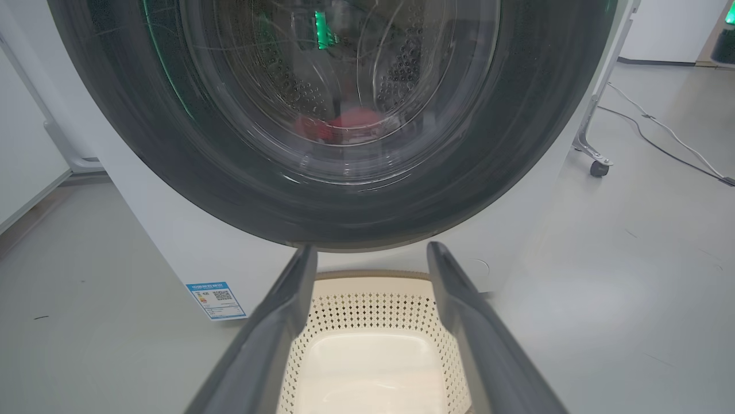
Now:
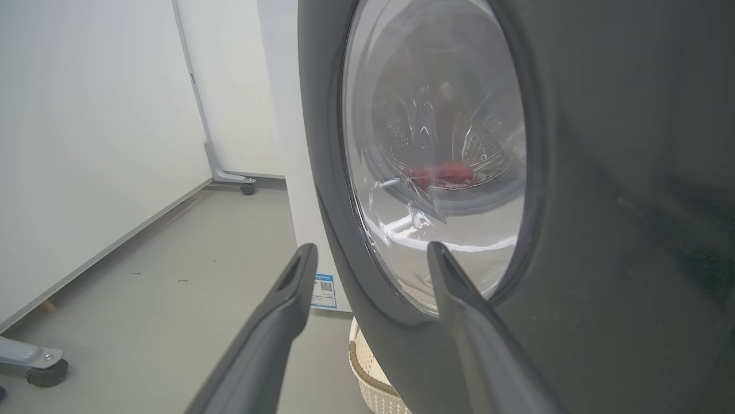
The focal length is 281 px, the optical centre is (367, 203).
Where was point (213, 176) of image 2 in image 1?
[71, 167]
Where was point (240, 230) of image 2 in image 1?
[117, 232]
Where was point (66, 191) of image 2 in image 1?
out of view
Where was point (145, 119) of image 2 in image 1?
out of view
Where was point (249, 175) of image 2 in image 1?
hidden
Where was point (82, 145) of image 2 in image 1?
out of view
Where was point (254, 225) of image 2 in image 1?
[137, 222]
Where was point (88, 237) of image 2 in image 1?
out of view
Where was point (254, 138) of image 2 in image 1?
hidden
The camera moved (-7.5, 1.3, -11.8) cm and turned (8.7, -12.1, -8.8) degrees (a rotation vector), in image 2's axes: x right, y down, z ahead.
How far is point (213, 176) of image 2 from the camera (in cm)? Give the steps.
Same point in image 1: (71, 167)
Lens distortion: too large to triangulate
Estimated depth ~ 112.2 cm
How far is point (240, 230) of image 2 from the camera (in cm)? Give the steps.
Same point in image 1: (117, 232)
Lens distortion: too large to triangulate
Estimated depth ~ 92.8 cm
